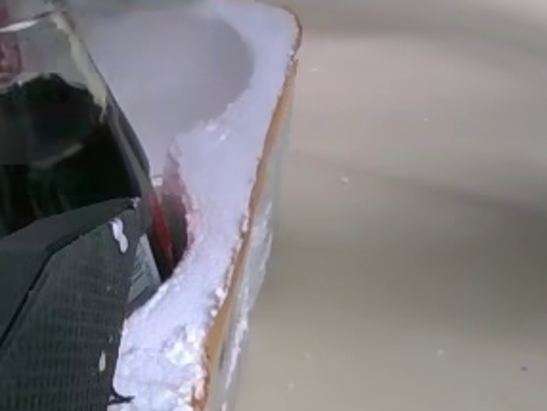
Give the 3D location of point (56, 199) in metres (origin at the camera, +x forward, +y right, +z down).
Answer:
(0.174, -0.049, -0.001)

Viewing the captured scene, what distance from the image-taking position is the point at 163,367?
0.175 meters

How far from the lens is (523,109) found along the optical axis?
0.389m

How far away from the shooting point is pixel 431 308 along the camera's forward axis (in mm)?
299

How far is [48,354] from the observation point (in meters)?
0.074

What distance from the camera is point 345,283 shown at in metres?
0.307

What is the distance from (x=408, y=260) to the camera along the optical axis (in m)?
0.316

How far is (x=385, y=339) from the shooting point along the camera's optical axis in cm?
29.0

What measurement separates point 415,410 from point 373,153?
0.436ft

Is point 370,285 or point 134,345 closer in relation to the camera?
point 134,345

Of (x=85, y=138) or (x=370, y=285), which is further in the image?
(x=370, y=285)

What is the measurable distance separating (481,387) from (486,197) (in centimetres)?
10.0

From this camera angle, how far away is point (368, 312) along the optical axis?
298mm

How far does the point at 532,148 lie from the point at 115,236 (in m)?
0.314

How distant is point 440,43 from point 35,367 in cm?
39.1

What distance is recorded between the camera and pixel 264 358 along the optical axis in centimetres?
28.3

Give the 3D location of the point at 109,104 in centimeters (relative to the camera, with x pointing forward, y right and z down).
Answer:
(17.9, -3.8, -2.4)

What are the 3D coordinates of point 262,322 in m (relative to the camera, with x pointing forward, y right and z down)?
(0.293, -0.004, 0.044)

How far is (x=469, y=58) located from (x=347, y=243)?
0.533 ft

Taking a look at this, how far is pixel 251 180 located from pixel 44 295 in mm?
145
